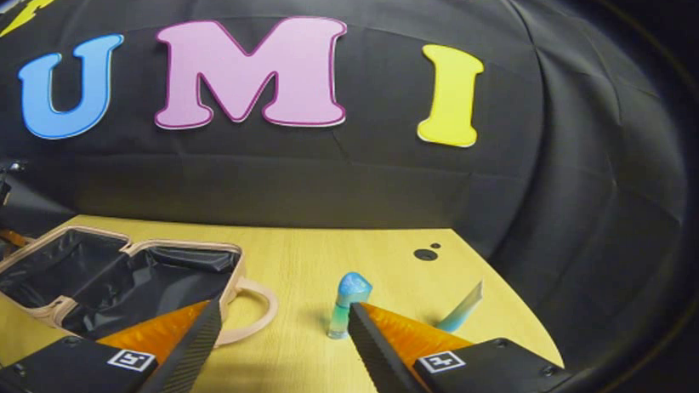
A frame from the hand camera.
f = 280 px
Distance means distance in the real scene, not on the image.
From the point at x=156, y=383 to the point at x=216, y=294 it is 38 cm.
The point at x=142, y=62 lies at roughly 36 cm from the camera.
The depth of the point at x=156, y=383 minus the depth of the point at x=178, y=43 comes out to -32 cm.
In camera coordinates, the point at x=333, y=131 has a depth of 53 cm.
